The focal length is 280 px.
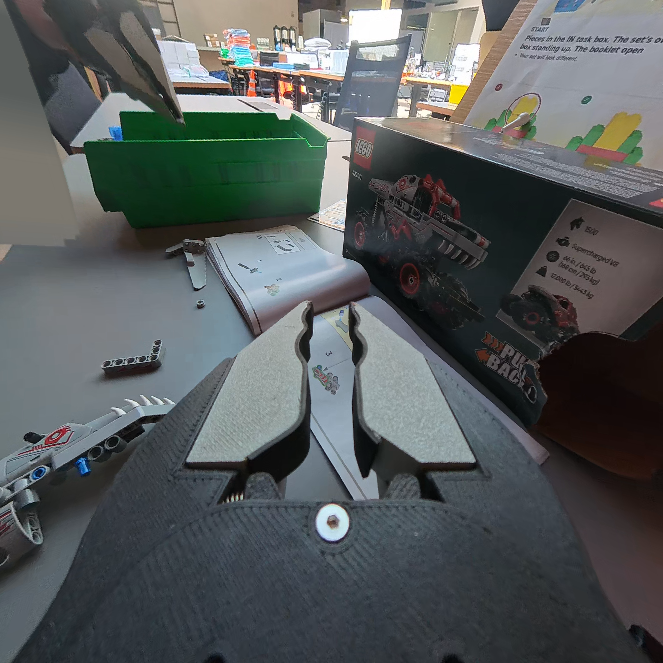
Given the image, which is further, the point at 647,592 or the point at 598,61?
the point at 598,61

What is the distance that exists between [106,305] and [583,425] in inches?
16.04

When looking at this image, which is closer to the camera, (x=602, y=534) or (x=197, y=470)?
(x=197, y=470)

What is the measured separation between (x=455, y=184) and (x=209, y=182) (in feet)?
1.03

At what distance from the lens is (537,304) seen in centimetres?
16.5

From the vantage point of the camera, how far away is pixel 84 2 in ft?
0.95

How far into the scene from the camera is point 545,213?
14.7 cm

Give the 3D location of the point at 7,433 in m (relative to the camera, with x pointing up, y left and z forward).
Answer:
(-0.065, 0.206, 0.177)

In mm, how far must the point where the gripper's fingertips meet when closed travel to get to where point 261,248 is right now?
229

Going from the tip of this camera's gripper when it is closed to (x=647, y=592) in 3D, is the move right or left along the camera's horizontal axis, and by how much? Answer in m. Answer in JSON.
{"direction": "right", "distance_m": 0.155}

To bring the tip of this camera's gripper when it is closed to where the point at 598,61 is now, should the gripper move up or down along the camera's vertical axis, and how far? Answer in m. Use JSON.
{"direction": "up", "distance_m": 0.214}

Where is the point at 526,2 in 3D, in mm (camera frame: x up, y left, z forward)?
(329, -195, 278)

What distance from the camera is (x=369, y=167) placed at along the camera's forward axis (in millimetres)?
255

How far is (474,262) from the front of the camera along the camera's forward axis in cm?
19.2

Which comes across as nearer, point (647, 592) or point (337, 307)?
point (647, 592)

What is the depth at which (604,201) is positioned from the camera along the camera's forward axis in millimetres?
127

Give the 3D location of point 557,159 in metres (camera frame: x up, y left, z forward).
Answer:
(0.110, -0.144, 0.177)

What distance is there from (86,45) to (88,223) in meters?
0.19

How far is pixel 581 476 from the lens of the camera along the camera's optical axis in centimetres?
17.5

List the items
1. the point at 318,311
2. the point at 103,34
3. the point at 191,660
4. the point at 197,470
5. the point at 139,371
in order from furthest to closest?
the point at 103,34 → the point at 318,311 → the point at 139,371 → the point at 197,470 → the point at 191,660

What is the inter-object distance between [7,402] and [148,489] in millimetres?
229

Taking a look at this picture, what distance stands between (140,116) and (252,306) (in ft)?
1.43

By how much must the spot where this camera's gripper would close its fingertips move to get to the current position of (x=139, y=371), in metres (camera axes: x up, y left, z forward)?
(-0.045, 0.148, 0.063)

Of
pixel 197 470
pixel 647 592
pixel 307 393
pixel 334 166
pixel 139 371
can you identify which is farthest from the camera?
pixel 334 166

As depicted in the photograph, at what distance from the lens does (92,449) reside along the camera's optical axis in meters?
0.15

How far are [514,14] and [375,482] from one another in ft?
1.51

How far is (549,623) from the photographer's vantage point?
1.55 inches
